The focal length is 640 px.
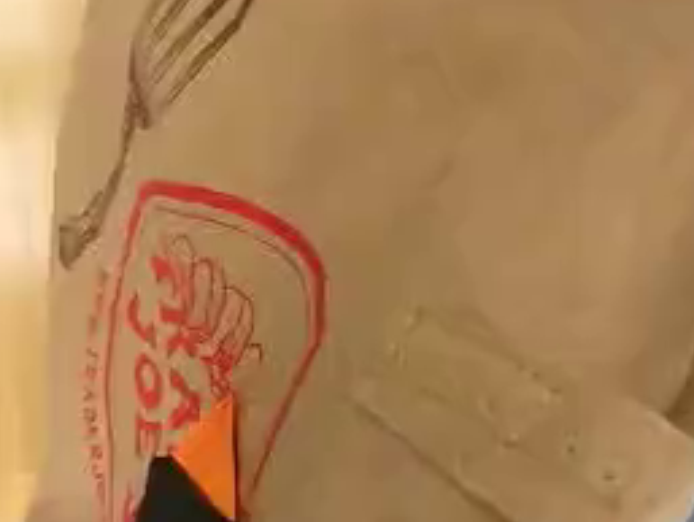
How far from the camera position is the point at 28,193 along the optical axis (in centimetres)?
34.3

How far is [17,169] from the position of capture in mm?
337

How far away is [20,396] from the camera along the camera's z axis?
1.229 ft

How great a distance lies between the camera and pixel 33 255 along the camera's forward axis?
0.355 m
